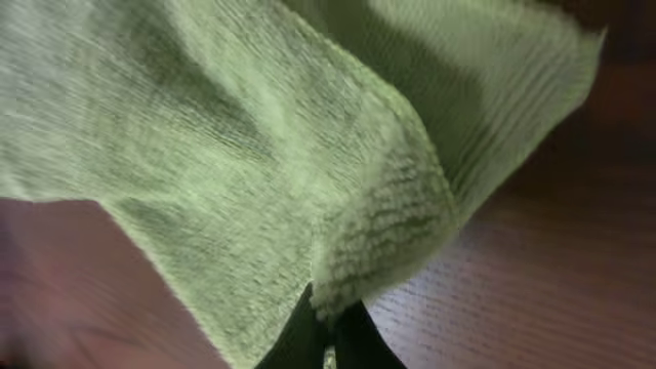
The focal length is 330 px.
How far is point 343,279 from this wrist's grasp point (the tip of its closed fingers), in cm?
1.1

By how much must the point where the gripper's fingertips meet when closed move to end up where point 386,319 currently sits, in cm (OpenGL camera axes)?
(2.4, -1.8, -3.5)

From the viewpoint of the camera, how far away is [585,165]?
85 millimetres

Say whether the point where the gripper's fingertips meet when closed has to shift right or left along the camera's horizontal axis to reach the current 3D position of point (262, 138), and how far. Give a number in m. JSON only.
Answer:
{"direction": "left", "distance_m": 0.023}

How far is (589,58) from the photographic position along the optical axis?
0.079m

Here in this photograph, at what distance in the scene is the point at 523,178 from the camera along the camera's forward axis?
93 mm

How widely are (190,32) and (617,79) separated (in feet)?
0.426

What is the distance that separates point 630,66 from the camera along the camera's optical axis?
0.248 ft

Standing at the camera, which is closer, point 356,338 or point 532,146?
point 356,338

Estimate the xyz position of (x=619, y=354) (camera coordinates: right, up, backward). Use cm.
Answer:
(8.6, -5.0, -9.6)

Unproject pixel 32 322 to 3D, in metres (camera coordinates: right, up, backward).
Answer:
(-0.281, -0.134, -0.317)

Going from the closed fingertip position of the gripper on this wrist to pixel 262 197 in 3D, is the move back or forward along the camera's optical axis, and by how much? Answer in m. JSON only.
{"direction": "forward", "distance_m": 0.037}

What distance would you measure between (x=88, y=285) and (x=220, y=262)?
0.151m

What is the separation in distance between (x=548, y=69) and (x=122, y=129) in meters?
0.161

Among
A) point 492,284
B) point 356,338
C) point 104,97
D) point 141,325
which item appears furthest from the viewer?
point 141,325

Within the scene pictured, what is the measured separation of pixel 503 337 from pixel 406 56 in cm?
9.7

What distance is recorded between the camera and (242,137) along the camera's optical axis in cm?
12.6

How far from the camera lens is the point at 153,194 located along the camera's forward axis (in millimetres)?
156

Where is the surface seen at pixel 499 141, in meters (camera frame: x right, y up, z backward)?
(0.049, 0.011, -0.092)

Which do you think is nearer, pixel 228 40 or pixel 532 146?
pixel 532 146

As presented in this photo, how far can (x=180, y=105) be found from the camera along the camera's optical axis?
0.435 feet

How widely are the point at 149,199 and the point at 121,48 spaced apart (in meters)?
0.067

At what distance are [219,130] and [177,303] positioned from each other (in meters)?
0.119

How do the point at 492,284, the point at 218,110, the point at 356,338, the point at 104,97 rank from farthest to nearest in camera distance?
the point at 104,97, the point at 218,110, the point at 492,284, the point at 356,338

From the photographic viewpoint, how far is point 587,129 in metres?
0.083

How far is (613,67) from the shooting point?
7.7 centimetres
